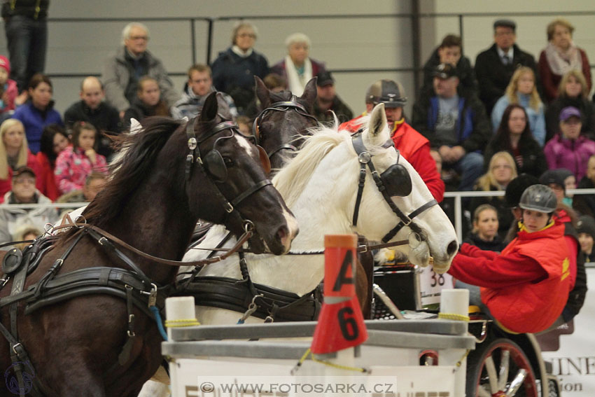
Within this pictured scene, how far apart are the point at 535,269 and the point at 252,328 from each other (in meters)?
5.31

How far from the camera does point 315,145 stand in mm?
9344

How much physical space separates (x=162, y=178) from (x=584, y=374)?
268 inches

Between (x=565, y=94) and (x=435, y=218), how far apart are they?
12525mm

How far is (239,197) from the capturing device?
8.20 metres

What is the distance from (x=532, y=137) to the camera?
1939cm

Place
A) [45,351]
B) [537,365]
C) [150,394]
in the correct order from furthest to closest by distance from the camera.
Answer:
[537,365], [150,394], [45,351]

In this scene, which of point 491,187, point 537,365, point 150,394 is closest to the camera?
point 150,394

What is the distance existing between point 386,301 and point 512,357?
1.91 m

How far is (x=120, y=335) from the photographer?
26.5 ft

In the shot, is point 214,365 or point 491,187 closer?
point 214,365

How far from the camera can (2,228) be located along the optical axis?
15.5 meters

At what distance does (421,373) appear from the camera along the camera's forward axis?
5871 millimetres

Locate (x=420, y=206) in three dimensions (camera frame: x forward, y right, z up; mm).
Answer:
(9008, 596, -41)

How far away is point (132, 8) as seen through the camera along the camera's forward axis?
24922 mm

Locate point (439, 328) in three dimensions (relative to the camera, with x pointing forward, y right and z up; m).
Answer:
(6.32, 0.48, -0.44)

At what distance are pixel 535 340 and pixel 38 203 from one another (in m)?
5.29

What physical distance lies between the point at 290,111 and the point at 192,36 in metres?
12.7

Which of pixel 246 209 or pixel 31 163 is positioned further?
pixel 31 163

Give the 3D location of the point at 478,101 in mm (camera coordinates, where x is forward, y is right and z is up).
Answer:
(20344, 1982, 1058)

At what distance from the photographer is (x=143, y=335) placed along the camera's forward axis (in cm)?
829

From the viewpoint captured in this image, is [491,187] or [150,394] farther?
[491,187]

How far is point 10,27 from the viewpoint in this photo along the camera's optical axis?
20891 millimetres
